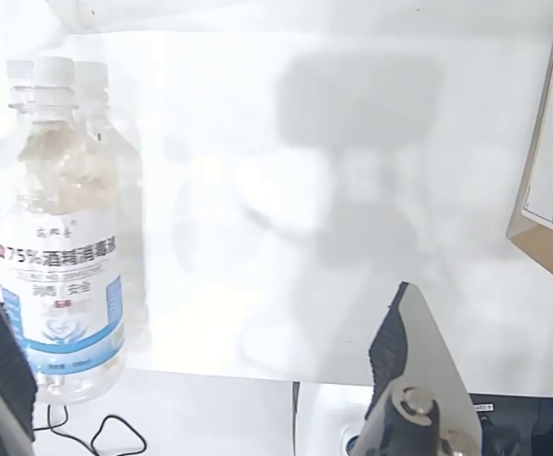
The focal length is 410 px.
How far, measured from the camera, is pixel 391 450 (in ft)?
0.246

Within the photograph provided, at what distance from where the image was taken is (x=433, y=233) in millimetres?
231

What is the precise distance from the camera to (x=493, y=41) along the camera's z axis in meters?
0.199

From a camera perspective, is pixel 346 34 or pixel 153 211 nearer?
pixel 346 34

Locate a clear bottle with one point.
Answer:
(56, 222)

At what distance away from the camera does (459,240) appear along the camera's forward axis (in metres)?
0.232

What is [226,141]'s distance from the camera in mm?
214

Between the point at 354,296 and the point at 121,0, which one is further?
the point at 354,296

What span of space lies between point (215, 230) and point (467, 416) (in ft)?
0.538

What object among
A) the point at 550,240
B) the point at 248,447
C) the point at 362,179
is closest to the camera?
the point at 550,240

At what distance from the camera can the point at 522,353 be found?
0.254 m

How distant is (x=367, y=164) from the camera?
0.218 meters

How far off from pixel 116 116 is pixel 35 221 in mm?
74

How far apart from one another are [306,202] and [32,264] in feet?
0.466

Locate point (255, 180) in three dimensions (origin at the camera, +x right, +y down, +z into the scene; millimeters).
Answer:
(-11, -25, 221)

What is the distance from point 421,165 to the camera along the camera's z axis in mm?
219

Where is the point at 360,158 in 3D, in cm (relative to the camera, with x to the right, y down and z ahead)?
(4.0, -3.4, 21.7)

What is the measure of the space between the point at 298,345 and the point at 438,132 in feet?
0.460
